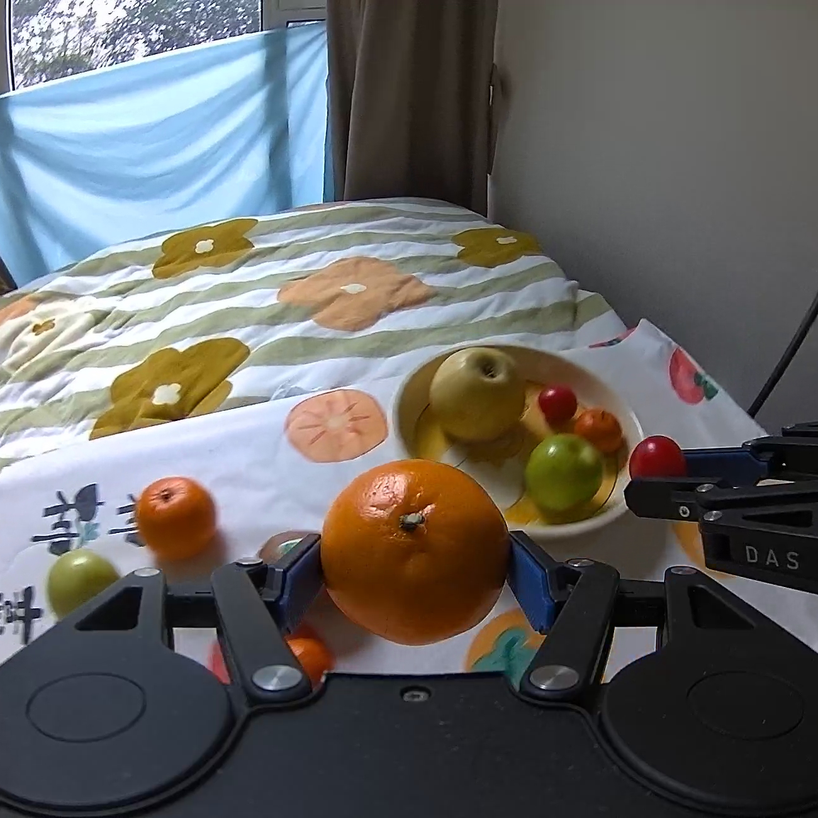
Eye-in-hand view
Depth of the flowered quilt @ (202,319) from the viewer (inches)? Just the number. 30.9
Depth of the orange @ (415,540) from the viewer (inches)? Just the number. 4.8
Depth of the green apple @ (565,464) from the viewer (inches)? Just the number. 11.3
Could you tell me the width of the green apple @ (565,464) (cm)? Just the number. 5.3
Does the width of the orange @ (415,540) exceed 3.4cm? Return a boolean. true
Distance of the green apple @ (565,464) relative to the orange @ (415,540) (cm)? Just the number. 19.2
